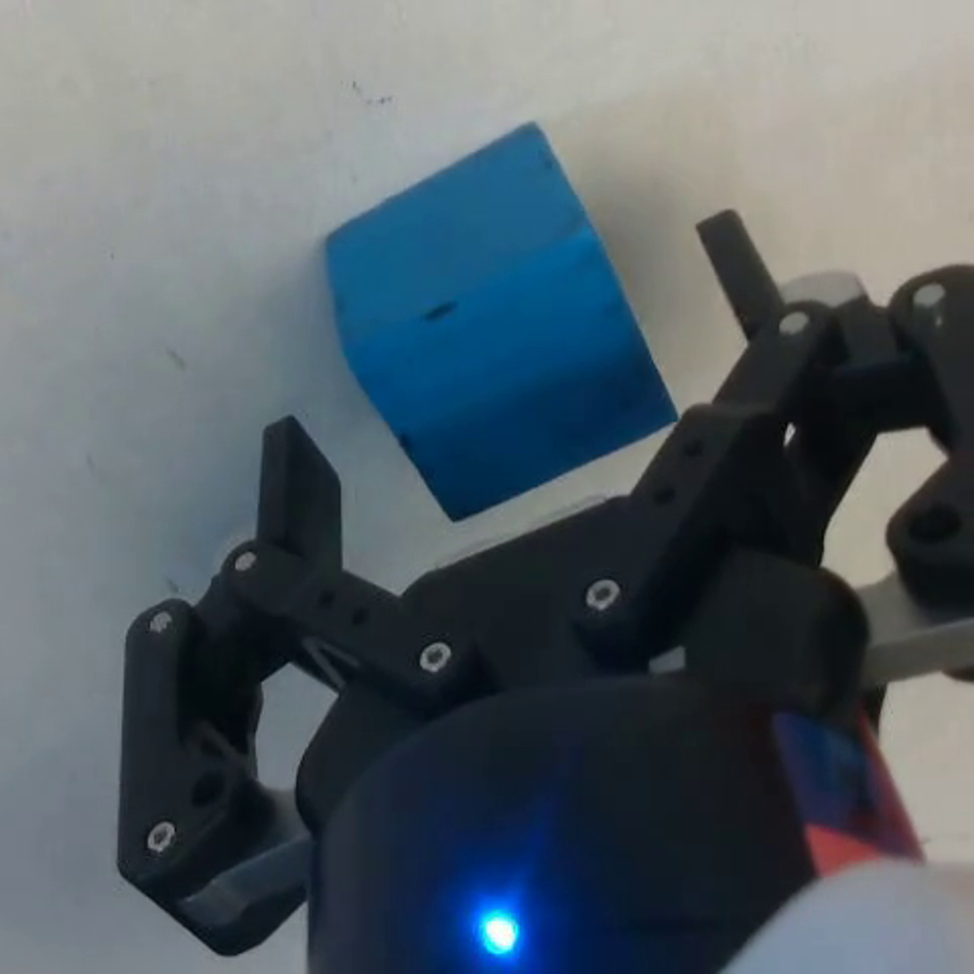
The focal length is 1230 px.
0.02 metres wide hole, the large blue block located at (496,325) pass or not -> no
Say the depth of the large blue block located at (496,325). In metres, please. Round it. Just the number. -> 0.22
